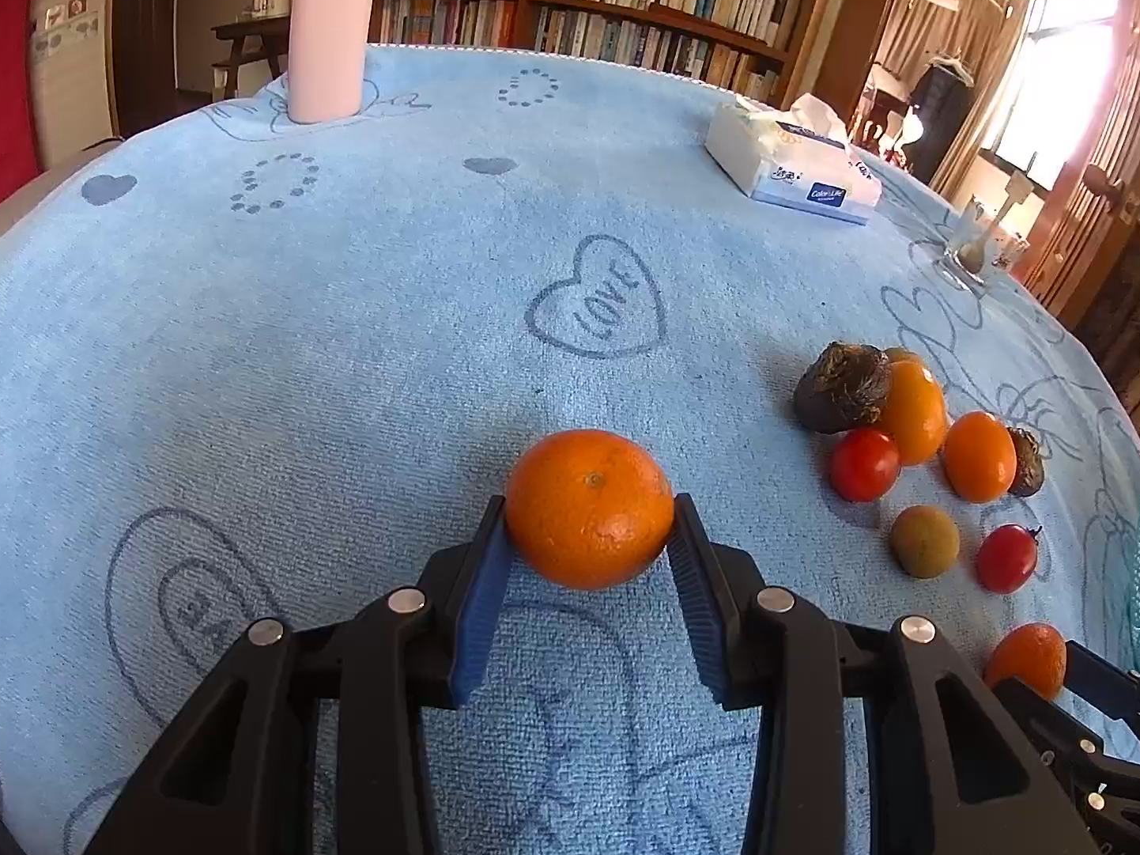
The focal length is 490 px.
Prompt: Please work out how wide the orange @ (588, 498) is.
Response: 37 mm.

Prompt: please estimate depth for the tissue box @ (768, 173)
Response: 294 mm.

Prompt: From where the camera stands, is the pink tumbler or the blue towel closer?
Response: The blue towel.

